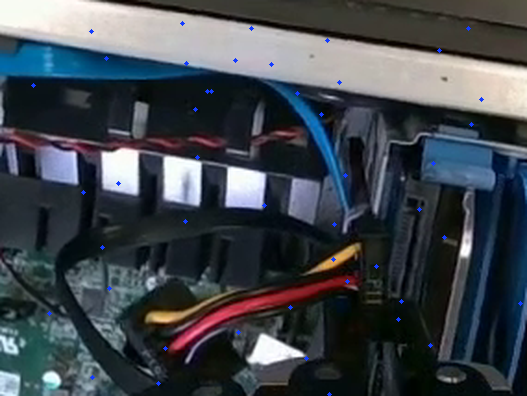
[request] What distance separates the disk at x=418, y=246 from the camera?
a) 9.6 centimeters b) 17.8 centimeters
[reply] b
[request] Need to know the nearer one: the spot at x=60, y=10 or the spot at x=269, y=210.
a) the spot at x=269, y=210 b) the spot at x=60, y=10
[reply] b
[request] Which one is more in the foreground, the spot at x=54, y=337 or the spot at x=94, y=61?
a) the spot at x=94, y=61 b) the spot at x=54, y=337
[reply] a
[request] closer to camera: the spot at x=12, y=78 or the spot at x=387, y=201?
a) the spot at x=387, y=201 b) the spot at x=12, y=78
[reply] a
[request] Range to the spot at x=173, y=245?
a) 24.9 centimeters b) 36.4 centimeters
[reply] a
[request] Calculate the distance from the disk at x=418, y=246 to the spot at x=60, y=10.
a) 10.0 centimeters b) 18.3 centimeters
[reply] a
